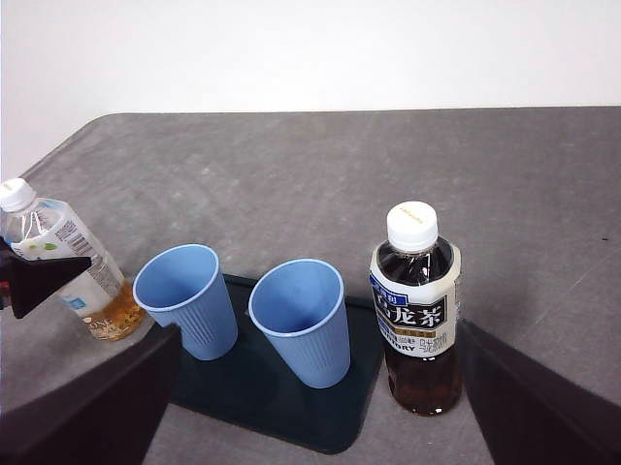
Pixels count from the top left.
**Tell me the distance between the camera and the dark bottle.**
Around 11.5 inches

